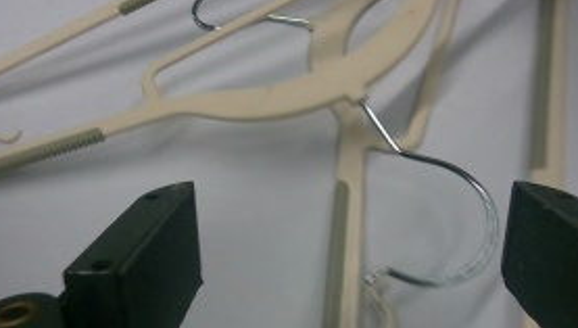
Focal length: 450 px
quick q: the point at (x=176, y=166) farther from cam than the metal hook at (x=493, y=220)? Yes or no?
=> yes
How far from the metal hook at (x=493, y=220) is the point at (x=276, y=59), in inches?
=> roughly 5.3 inches
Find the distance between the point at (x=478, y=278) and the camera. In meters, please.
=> roughly 0.155 meters
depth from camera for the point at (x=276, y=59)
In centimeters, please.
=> roughly 24.1 centimeters
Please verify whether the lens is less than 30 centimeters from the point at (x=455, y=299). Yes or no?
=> yes
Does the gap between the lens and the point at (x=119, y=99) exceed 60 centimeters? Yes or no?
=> no
